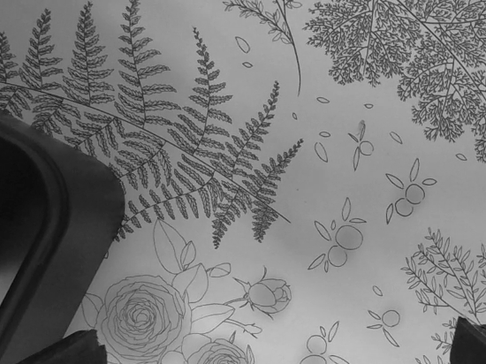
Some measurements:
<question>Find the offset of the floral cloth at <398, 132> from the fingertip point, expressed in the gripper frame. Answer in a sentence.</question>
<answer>Relative to the gripper's fingertips, the floral cloth at <398, 132> is positioned 5.0 cm right, 3.1 cm up and 10.5 cm forward.</answer>
